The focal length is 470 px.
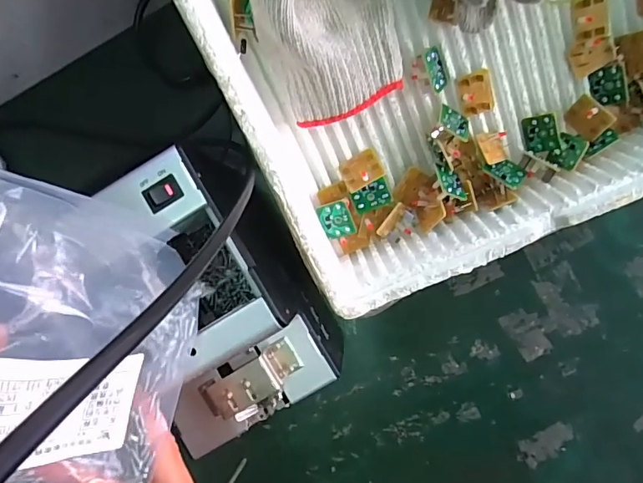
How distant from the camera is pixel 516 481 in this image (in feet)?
1.296

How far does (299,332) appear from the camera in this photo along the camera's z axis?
327mm

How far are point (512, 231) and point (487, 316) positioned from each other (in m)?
0.097

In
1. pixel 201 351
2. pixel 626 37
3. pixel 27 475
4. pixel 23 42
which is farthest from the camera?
pixel 23 42

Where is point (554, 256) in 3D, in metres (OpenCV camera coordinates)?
(0.194, 0.012, 0.390)

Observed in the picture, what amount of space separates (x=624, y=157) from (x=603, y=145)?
0.057 feet

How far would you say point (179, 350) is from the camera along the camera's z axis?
0.856 feet

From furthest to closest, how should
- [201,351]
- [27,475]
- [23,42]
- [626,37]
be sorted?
[23,42] → [626,37] → [201,351] → [27,475]

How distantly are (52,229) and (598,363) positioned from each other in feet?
1.332

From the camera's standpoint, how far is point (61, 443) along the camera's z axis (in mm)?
209

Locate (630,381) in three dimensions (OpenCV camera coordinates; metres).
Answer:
(0.255, 0.115, 0.384)

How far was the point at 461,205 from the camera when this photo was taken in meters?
0.356

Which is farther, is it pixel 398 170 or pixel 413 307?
pixel 413 307

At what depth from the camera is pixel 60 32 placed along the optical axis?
38.5 cm

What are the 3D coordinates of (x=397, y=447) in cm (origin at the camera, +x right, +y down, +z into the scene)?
(6.6, 17.7, 40.1)

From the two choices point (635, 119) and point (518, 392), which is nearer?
point (635, 119)

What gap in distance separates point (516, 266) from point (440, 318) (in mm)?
77

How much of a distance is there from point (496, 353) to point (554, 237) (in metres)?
0.108

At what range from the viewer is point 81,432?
8.48 inches

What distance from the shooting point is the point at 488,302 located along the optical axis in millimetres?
396

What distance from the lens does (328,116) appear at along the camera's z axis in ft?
1.050

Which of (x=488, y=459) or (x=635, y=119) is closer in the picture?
(x=635, y=119)

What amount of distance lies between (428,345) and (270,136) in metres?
0.219
